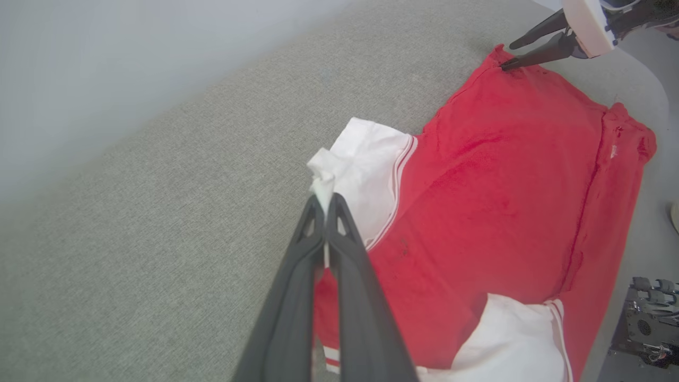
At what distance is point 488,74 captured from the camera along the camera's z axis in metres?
0.33

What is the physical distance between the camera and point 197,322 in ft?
0.64

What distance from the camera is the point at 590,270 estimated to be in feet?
0.74

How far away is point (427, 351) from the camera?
7.73 inches

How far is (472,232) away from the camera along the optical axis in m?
0.24

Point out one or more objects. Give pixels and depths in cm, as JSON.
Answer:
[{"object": "pale wall", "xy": [106, 63], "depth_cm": 35.4}]

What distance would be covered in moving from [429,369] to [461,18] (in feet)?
1.58

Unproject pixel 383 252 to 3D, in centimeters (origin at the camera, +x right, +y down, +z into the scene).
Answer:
(3.6, 6.1, 22.3)

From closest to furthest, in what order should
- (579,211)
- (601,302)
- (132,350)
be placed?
(132,350)
(601,302)
(579,211)

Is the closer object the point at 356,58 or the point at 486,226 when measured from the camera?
the point at 486,226

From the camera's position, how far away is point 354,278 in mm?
67

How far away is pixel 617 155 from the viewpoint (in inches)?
11.40

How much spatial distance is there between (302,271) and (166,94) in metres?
0.50

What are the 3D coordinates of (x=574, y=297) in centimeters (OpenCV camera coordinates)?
(19.8, 9.9, 21.4)

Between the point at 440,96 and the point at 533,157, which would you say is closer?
the point at 533,157

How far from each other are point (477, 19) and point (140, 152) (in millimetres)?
518

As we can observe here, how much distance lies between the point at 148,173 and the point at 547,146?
0.43m

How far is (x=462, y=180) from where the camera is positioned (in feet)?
0.86
